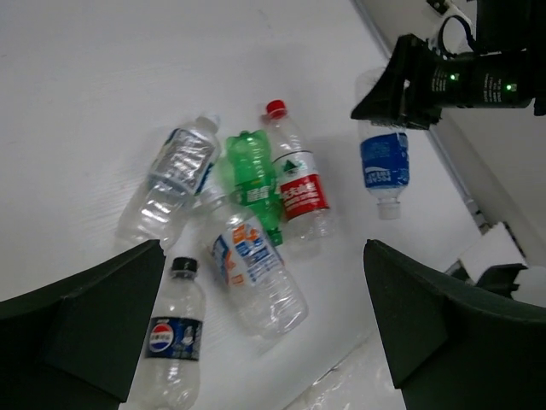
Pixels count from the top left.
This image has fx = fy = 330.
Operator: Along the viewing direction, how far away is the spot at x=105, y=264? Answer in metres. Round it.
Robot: 0.11 metres
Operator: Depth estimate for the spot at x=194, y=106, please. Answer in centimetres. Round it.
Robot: 49 centimetres
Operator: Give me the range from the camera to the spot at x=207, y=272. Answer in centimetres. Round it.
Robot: 42 centimetres
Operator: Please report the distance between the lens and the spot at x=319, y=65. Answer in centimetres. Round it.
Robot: 63 centimetres
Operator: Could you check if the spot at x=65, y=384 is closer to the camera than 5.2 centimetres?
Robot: no
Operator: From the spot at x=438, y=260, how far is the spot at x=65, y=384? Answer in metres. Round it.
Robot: 0.64 metres
